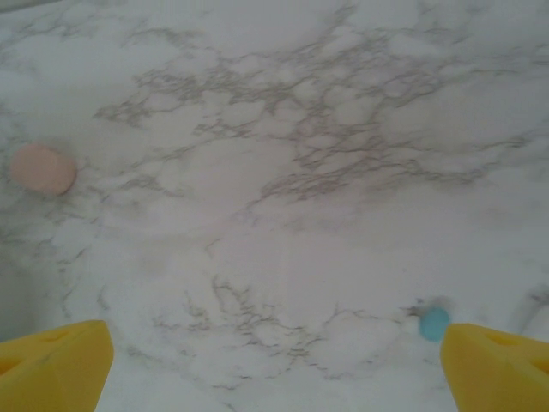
The picture puts pixel [120, 104] at a depth of 33.2 cm.
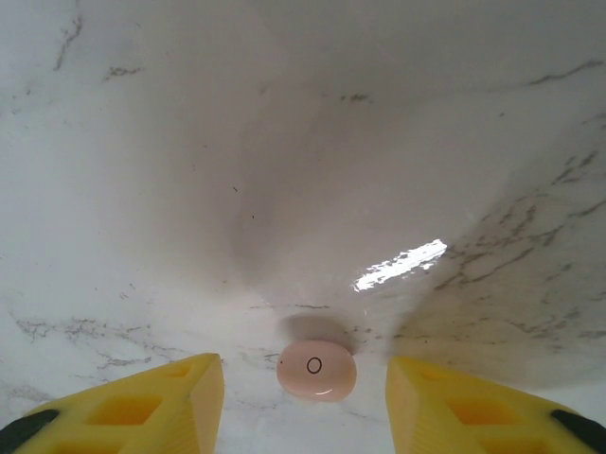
The picture puts pixel [296, 177] at a depth of 7.7 cm.
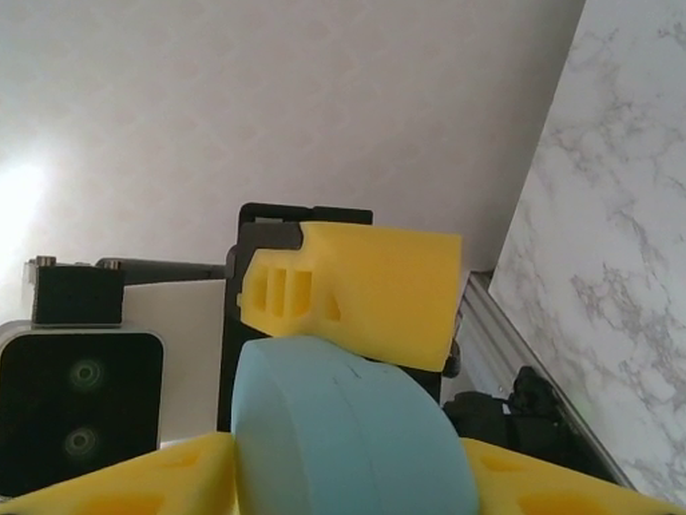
The picture puts pixel [292, 237] at a depth of 11.5 cm.
